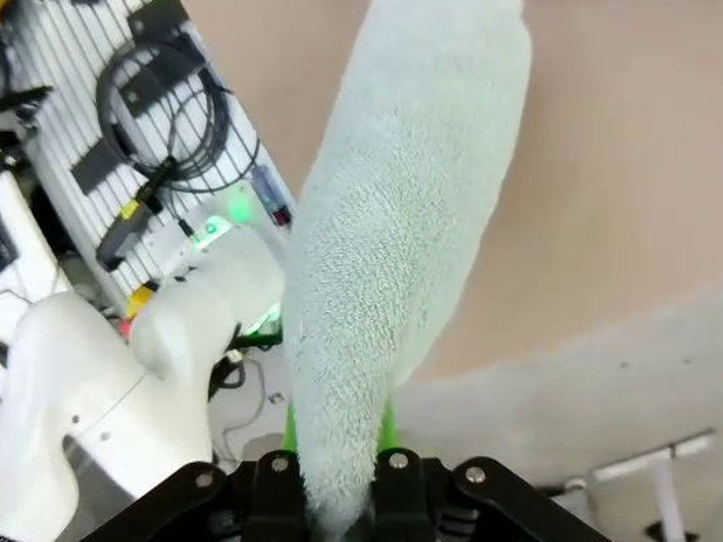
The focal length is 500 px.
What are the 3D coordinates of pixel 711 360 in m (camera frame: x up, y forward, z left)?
(-0.310, 1.384, -1.197)

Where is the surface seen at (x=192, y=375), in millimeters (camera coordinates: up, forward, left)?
(-112, 502, 180)

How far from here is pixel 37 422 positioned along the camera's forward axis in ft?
1.176

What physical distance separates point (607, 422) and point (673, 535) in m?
0.515

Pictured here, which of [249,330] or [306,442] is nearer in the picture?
[306,442]

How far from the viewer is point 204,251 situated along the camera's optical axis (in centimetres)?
64.5

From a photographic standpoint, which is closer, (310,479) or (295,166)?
(310,479)

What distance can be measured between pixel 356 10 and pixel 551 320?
0.380 metres

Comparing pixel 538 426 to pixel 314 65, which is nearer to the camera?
pixel 314 65

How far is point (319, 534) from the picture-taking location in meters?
0.097

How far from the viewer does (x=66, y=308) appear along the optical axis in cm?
41.4

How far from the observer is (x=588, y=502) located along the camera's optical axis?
162.4cm

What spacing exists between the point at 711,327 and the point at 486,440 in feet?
2.972

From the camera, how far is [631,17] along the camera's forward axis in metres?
0.364

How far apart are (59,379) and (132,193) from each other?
17.44 inches

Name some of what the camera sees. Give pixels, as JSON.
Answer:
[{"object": "sage-green towel", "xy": [400, 225]}]

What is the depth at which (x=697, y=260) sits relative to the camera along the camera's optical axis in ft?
1.453

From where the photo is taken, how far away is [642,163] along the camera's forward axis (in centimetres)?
42.1
